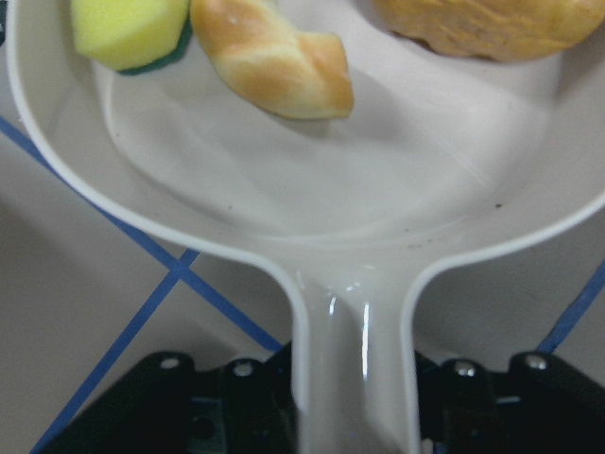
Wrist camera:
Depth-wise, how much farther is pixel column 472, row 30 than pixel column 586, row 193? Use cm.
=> It's 3.1 cm farther away.
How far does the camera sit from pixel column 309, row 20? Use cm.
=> 20.2 cm or so.
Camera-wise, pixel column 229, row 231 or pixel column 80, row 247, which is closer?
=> Pixel column 229, row 231 is closer to the camera.
